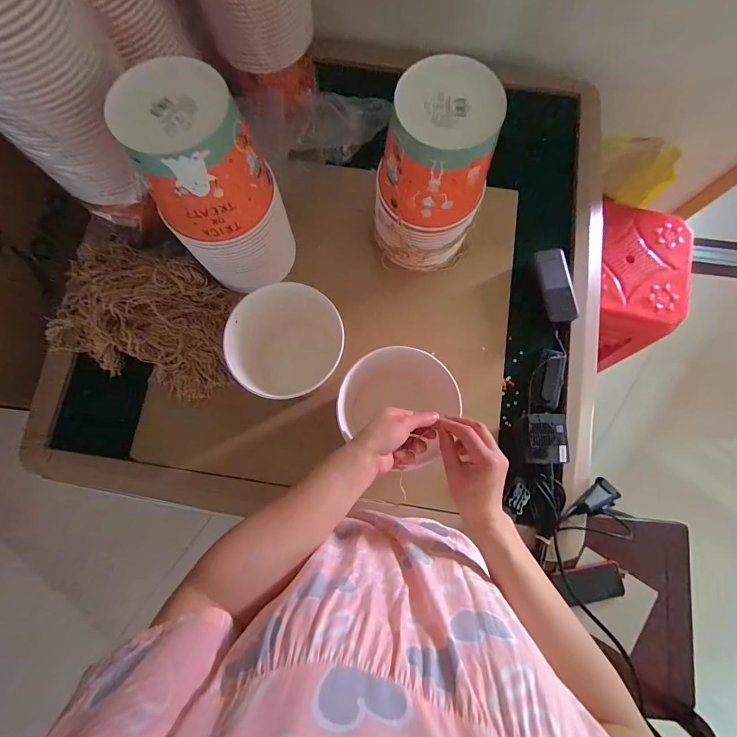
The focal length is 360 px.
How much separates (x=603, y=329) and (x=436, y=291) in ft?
1.63

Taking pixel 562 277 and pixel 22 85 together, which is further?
pixel 562 277

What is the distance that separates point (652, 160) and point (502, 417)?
2.836ft

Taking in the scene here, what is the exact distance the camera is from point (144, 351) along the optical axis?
1.899ft

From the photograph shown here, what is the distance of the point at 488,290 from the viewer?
0.65 m

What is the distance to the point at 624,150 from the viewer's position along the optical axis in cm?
97.6

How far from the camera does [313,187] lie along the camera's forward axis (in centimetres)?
73.7

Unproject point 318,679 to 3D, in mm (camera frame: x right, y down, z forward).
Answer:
(-31, 196, 229)

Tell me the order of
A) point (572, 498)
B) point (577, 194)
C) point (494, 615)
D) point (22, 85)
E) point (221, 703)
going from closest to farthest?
1. point (221, 703)
2. point (494, 615)
3. point (22, 85)
4. point (572, 498)
5. point (577, 194)

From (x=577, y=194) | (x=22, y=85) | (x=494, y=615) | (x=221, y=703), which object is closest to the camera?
(x=221, y=703)

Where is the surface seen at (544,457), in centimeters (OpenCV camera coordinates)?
(27.5, 13.9, 57.0)

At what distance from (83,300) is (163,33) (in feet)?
1.33

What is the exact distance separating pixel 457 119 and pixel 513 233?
0.938ft

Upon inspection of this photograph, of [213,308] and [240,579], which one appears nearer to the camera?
[240,579]

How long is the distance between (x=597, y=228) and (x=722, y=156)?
707 millimetres

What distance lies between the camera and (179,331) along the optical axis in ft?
1.94

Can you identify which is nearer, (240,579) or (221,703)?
(221,703)

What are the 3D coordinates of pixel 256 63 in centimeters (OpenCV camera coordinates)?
(-16.5, -45.2, 54.0)

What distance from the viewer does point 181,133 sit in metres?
0.38

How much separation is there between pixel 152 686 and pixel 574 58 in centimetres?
111.0

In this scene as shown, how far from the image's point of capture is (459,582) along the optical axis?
0.36 metres

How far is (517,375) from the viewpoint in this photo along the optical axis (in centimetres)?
63.8

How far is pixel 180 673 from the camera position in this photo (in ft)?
0.81
